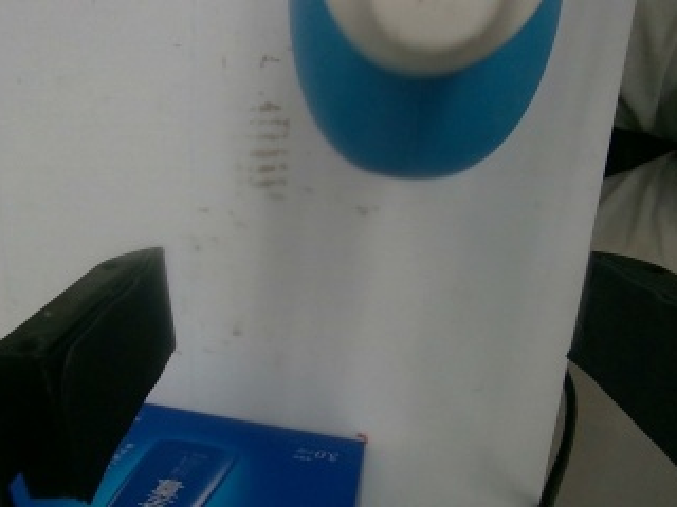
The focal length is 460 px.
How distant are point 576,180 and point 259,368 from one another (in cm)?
28.1

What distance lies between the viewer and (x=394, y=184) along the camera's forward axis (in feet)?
1.112

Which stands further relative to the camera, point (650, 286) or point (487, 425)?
point (487, 425)

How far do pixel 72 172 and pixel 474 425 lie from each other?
1.267ft

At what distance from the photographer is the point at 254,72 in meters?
0.338

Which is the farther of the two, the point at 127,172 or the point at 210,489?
the point at 127,172

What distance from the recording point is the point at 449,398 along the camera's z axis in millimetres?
363

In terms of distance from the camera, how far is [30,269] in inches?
15.61

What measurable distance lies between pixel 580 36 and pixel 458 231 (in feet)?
0.493

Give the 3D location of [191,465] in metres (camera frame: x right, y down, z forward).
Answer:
(-0.107, 0.154, 0.328)

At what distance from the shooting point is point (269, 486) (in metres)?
0.316

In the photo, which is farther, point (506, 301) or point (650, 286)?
point (506, 301)

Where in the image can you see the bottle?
[428,117]

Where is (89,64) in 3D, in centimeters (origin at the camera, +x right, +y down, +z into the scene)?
(-19.6, -14.9, 35.4)

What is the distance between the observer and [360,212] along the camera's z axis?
0.347 m

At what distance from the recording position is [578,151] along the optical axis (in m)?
0.319

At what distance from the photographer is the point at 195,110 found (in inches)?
13.76

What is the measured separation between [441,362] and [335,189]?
15.7 cm
